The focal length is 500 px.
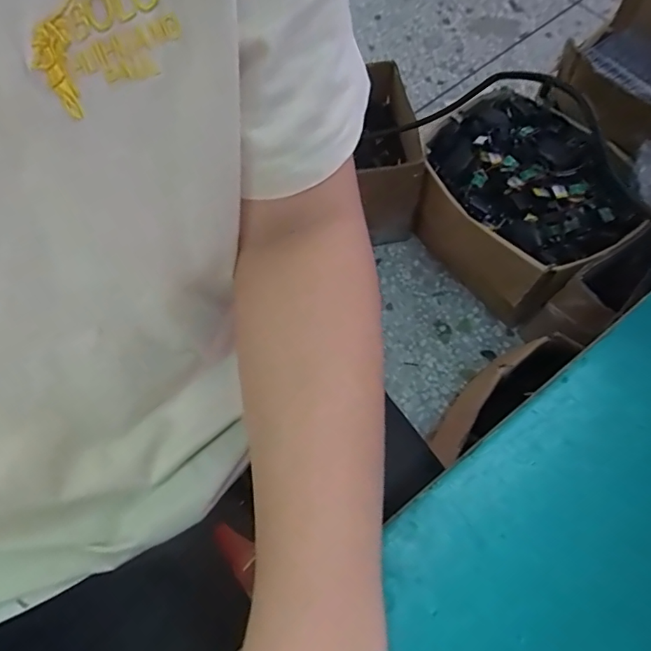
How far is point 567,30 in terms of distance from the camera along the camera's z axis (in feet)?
4.901

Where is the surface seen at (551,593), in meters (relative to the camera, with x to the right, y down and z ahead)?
(0.099, 0.117, 0.228)

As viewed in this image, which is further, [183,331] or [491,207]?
[491,207]

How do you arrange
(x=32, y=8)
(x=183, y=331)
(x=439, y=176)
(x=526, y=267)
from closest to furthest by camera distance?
(x=32, y=8), (x=183, y=331), (x=526, y=267), (x=439, y=176)

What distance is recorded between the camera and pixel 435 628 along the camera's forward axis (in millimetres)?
221

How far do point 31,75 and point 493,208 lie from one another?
923mm

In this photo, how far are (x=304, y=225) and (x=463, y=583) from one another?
178mm

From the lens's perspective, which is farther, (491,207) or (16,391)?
(491,207)

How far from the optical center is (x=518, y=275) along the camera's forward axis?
0.921 meters

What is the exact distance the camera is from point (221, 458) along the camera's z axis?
1.125 feet

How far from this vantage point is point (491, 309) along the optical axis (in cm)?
112.0

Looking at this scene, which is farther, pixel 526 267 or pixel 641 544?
pixel 526 267

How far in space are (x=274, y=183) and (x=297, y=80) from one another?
0.154 feet

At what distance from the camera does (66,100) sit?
0.518 feet

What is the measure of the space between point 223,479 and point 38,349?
6.23 inches

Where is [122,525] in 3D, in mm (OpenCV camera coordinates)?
(-130, 127, 317)

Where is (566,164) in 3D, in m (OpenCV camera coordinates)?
(0.446, -0.300, 0.949)

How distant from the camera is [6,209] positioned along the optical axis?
176mm

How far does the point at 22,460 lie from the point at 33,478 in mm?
12

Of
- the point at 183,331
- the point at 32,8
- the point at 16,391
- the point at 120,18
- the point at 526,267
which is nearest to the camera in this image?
the point at 32,8

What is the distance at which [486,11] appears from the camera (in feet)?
4.904

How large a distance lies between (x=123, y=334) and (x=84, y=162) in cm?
10.7

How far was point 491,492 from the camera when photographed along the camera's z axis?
24.3 centimetres
